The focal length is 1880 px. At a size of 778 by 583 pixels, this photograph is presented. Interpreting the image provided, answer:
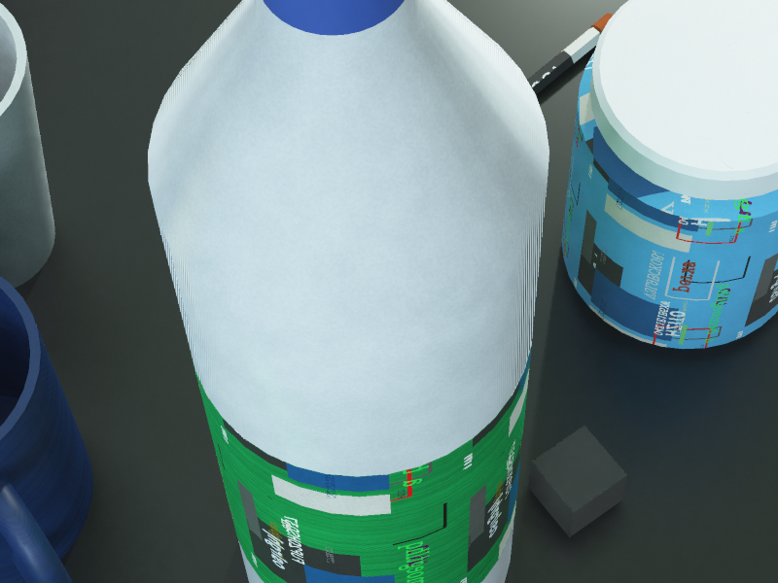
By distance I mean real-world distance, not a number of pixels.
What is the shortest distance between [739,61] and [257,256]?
23.5cm

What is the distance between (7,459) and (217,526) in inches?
3.88

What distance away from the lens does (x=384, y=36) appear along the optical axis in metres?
0.354

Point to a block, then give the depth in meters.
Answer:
(577,480), 0.600 meters

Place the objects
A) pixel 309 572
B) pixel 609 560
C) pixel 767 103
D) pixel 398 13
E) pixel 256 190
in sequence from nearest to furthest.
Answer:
pixel 398 13, pixel 256 190, pixel 309 572, pixel 767 103, pixel 609 560

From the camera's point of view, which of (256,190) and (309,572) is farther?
(309,572)

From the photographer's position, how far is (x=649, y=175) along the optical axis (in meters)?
0.562

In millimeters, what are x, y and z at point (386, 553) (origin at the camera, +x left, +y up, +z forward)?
(1, -70, 505)

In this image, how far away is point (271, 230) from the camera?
381mm

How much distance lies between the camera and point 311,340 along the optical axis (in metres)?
0.396

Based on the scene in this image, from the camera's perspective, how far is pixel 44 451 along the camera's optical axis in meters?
0.561

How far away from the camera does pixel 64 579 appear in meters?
0.541

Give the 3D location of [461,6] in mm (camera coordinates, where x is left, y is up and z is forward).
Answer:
(-28, 109, 719)

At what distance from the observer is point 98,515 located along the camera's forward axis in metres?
0.621

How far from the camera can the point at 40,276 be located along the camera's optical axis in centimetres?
66.6

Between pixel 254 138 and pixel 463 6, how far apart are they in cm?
36.0

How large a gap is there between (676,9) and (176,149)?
23.4 centimetres

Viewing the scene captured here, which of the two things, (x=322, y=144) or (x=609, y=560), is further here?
(x=609, y=560)
